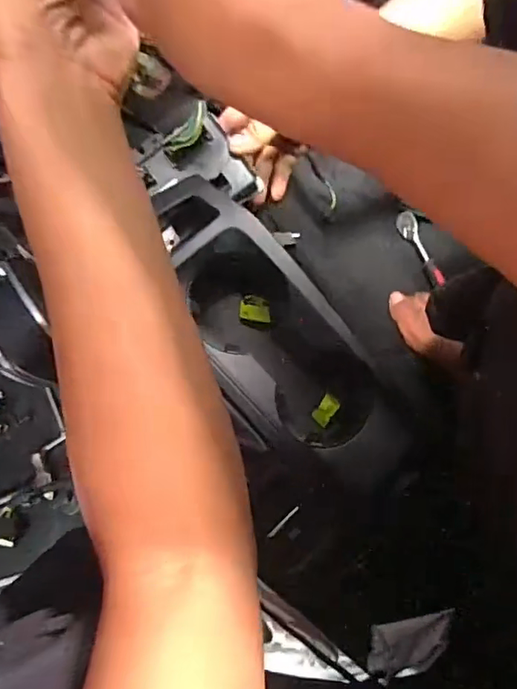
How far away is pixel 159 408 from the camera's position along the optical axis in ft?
0.879

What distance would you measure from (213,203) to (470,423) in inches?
11.54

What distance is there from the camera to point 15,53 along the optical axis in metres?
0.265

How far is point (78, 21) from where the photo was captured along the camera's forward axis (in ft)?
0.918

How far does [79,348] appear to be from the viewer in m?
0.272

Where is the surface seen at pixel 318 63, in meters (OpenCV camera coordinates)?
(0.023, -0.097, 0.200)

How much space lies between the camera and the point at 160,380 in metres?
0.271

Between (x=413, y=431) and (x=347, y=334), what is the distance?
0.107 metres

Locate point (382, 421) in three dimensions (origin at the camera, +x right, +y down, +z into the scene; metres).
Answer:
(0.116, 0.074, 0.460)

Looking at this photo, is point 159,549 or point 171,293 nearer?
point 159,549

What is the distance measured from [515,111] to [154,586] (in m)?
0.238

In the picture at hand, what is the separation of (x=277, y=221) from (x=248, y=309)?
5.85 inches

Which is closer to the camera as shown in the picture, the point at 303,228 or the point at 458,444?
the point at 458,444

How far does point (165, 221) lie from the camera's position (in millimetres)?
492

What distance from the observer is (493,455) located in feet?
1.365

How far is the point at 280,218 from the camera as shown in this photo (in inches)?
24.00

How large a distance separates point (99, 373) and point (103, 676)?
139 millimetres

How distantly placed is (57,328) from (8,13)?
0.135 m

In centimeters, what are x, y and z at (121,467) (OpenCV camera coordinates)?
(-6.7, 6.4, 26.1)

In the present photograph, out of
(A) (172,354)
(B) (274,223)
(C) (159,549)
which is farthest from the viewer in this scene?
(B) (274,223)

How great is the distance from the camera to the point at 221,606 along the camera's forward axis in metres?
0.239

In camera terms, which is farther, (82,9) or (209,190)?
(209,190)

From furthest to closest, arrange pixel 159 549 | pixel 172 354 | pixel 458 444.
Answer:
pixel 458 444 > pixel 172 354 > pixel 159 549
